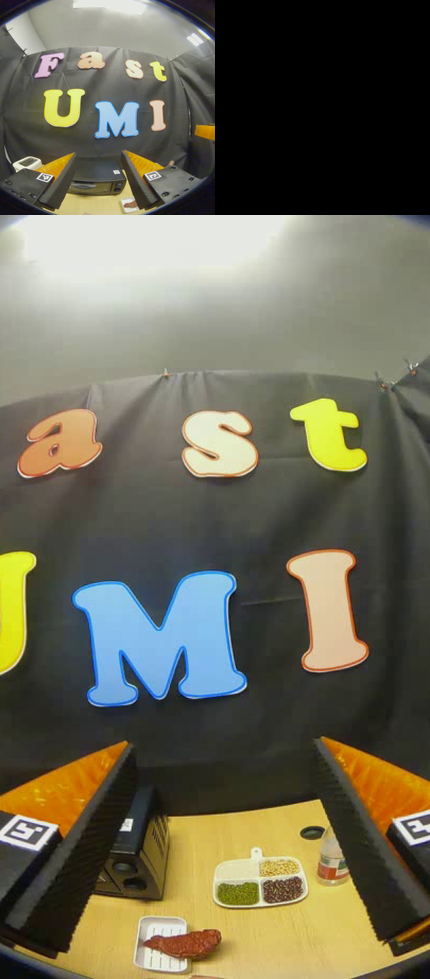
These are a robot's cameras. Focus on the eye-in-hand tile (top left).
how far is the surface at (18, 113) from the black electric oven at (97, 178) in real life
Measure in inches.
34.0 inches
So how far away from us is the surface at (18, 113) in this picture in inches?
22.8 inches
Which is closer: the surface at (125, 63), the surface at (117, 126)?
The surface at (117, 126)
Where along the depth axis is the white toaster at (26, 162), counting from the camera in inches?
13.6 inches
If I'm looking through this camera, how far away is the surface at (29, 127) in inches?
23.1 inches
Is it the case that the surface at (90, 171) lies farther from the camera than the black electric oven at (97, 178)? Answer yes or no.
Yes
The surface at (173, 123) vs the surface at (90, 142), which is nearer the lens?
The surface at (90, 142)
